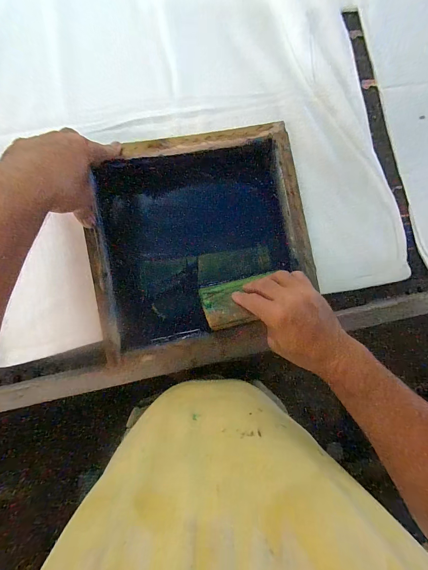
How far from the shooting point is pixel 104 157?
378mm

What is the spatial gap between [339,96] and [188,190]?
32.4cm

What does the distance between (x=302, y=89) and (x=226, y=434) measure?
1.866ft

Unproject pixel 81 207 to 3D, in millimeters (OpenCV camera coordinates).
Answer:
(-184, -108, 385)

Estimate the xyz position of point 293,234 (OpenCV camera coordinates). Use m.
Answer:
(0.127, -0.081, 0.442)

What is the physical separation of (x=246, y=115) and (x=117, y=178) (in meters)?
0.263

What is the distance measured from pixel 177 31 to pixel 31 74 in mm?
262

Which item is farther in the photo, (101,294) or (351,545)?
(101,294)

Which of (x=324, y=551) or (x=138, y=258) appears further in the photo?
(x=138, y=258)

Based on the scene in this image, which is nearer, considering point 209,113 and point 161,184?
point 161,184

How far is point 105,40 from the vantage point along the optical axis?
478mm

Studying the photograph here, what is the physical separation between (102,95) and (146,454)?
1.839 ft

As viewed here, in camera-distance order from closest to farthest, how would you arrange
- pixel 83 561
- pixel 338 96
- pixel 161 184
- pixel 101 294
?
pixel 83 561 < pixel 101 294 < pixel 161 184 < pixel 338 96

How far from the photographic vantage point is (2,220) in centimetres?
24.0

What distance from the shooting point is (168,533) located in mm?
203

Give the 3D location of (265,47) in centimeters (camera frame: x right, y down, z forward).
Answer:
(9.2, -42.5, 49.4)

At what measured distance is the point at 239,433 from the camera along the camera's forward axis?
1.008 ft

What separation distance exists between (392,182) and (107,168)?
495mm

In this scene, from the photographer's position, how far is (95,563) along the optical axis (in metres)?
0.187

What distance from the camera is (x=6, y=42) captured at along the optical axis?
46.5 cm

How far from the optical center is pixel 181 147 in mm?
433

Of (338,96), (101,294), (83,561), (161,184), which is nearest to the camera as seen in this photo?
(83,561)

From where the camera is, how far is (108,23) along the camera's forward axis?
18.81 inches
